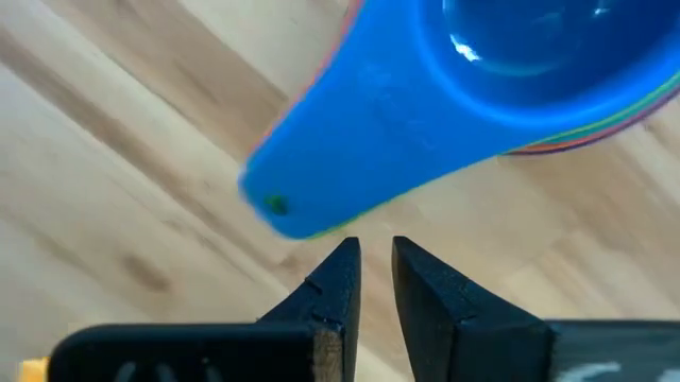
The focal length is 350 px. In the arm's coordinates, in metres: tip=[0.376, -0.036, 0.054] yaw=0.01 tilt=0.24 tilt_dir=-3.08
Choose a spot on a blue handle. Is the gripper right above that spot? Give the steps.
Blue handle: pixel (287, 202)
Spot straight below the gripper: (399, 185)
Gap right in the picture ~ -0.028 m
Gap up in the picture ~ 0.015 m (measured in the arm's xy plane; from this camera angle, the point appears below the landing spot)
Picture right, in the arm's axes = (cos(yaw), sin(yaw)) = (cos(0.01), sin(0.01)) = (1.000, 0.010)
Picture up, in the arm's axes = (-sin(yaw), cos(yaw)) = (-0.010, 1.000)
Move = gap right * picture right + gap up * picture up = -0.028 * (1.000, 0.010) + 0.015 * (-0.010, 1.000) = (-0.028, 0.015) m
Goal = tip + move = (0.376, -0.036) + (-0.028, 0.015) = (0.348, -0.021) m
Distance to move = sqrt((-0.028)**2 + 0.015**2) = 0.032 m
Lined up (within 0.02 m)? 0.032 >= 0.02, so no
